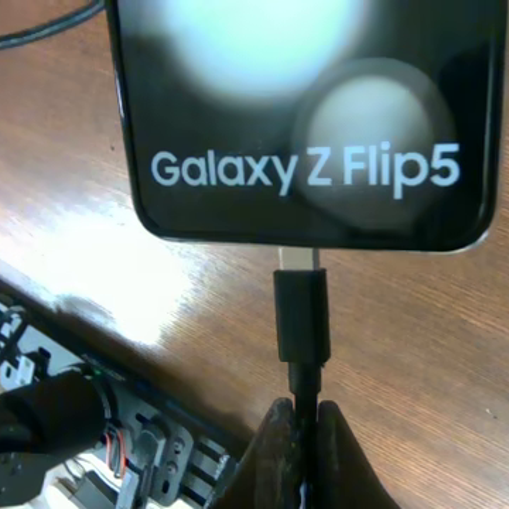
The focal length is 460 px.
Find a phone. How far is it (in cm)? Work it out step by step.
Location: (313, 106)
Opposite edges: (123, 125), (501, 125)
Size in pixels = 501 - 123 = 378 px
Real size: about 6.8 cm
Distance from the camera = focal length * real size / size in pixels = 460 * 6.8 / 378 = 8.3 cm
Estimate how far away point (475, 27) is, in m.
0.066
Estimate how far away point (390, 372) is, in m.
0.297
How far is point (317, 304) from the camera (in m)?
0.086
